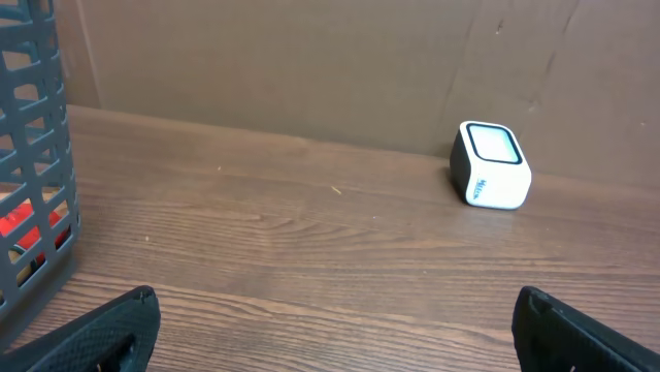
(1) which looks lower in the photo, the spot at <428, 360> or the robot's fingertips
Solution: the spot at <428, 360>
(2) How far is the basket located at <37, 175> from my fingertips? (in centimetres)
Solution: 22.2 centimetres
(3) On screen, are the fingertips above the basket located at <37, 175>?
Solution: no
